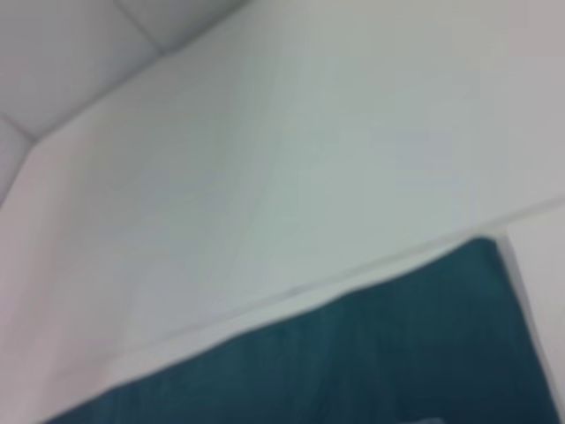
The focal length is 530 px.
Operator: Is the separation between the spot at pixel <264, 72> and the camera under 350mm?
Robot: no
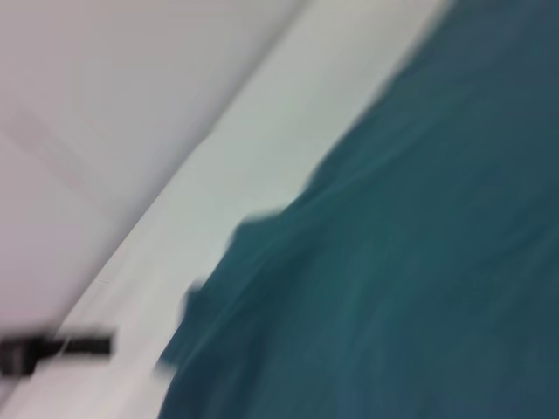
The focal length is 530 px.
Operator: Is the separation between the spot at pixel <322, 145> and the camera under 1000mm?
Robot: yes
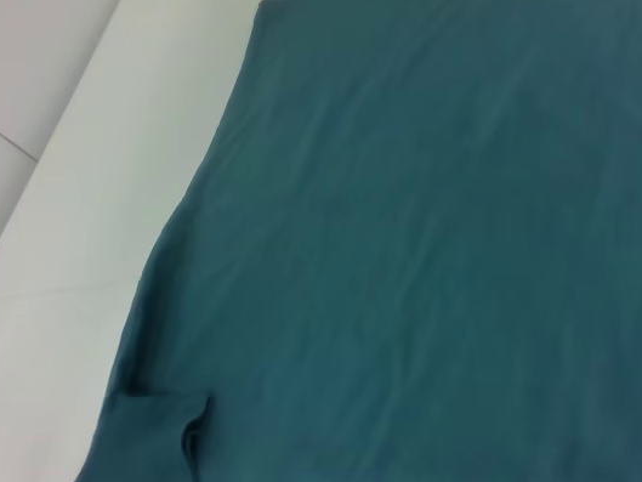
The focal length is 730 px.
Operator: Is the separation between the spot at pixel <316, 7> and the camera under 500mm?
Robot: no
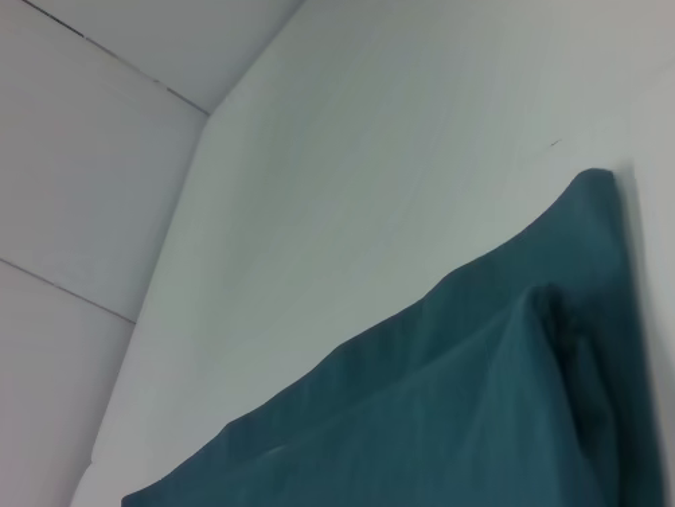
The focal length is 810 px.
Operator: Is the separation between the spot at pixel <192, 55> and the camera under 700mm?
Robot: no
